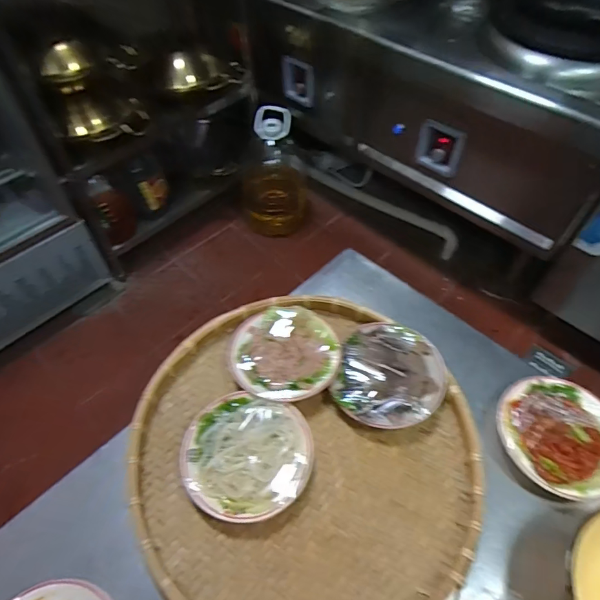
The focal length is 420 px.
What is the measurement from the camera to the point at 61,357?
3.621 ft

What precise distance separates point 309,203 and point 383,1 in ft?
2.123

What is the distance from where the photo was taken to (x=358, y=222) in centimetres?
160.8

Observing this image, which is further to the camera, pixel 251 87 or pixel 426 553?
pixel 251 87

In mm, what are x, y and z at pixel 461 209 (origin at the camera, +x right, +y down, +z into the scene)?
(485, -272, 1273)

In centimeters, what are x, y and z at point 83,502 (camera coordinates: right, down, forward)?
(-25.0, 23.4, 49.0)

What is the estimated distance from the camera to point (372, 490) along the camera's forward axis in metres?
0.503

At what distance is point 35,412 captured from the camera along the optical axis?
1070 millimetres

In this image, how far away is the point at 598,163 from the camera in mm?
1018

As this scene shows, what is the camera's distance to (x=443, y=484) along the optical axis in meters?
0.505

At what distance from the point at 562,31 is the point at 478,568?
3.620 ft

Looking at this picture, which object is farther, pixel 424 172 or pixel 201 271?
pixel 201 271

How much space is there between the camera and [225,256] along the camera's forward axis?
148.7cm

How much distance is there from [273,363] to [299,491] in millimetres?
163

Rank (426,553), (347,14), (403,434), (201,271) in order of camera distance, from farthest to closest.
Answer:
(201,271)
(347,14)
(403,434)
(426,553)

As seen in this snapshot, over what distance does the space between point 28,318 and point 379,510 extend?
0.990m

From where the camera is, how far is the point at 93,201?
1.123 meters

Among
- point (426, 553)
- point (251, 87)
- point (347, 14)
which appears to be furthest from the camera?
point (251, 87)

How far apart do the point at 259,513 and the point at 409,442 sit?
203mm

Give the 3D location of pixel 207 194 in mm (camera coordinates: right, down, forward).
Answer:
(-314, -358, 1442)

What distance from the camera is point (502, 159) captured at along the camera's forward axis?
119.2cm

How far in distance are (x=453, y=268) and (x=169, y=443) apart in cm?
127.5

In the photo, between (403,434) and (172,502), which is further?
(403,434)
